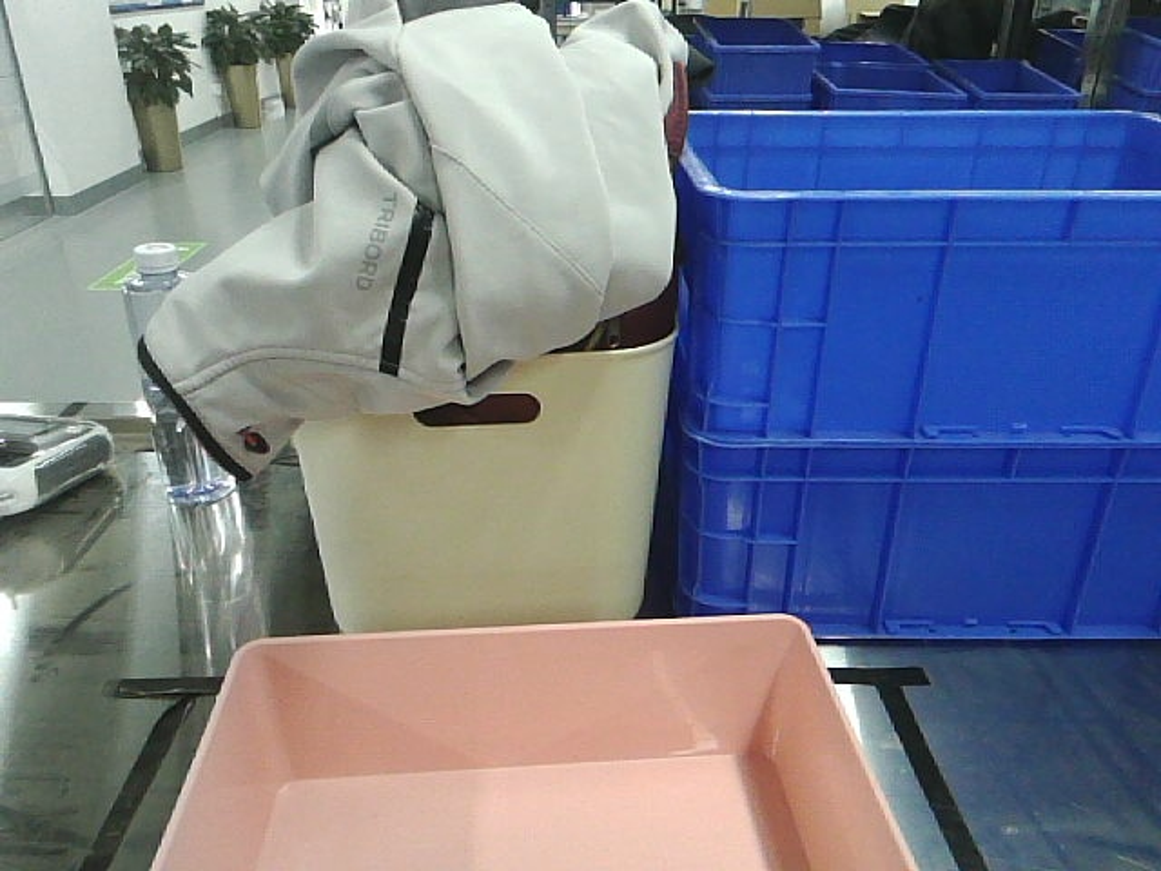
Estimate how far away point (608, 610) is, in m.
0.627
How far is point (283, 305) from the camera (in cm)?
42.3
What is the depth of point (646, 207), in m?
0.477
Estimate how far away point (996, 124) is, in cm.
78.7
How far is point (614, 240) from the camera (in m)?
0.456
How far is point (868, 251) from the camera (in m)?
0.527
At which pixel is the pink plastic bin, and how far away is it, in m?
(739, 723), 0.545 m
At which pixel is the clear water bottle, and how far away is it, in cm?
(156, 274), 73.9 cm
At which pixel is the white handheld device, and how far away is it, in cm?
(39, 459), 78.6 cm
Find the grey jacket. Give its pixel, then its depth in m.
(458, 195), 0.411 m
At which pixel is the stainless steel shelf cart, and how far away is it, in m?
(113, 599), 0.699 m
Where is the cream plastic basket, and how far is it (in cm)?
(556, 516), 58.6 cm
